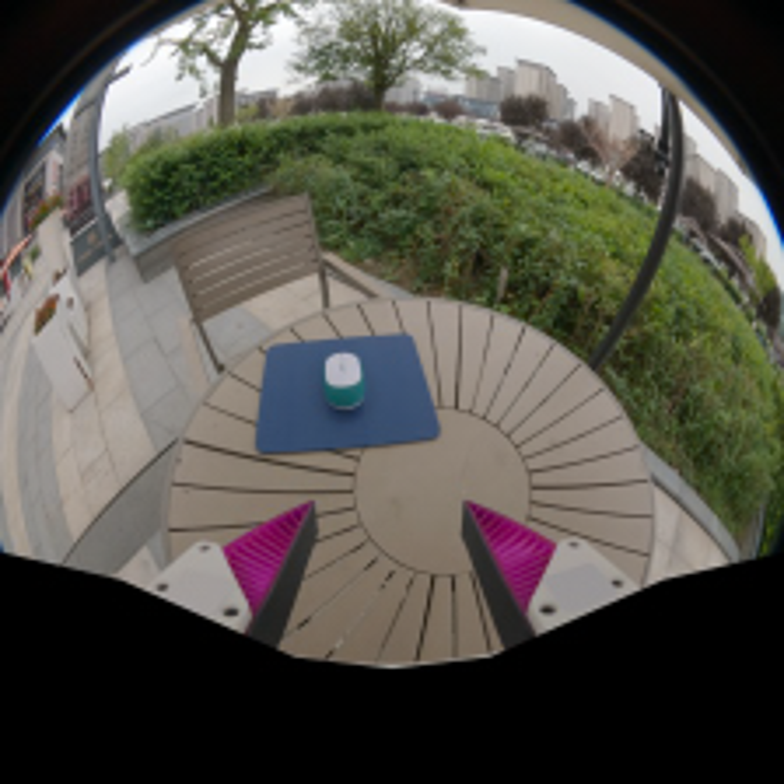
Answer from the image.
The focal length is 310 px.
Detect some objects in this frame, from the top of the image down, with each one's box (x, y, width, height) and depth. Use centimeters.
1. brown slatted chair: [172, 196, 210, 175], 76.8 cm
2. blue placemat: [256, 336, 185, 119], 44.4 cm
3. teal and white container: [326, 354, 38, 56], 40.7 cm

